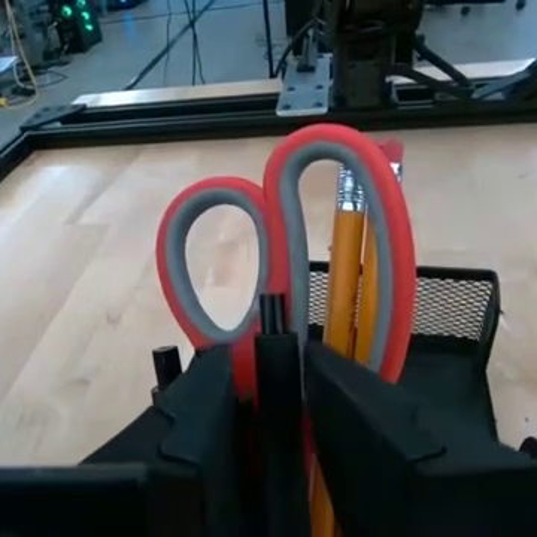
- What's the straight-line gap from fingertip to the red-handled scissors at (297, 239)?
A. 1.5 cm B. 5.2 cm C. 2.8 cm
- C
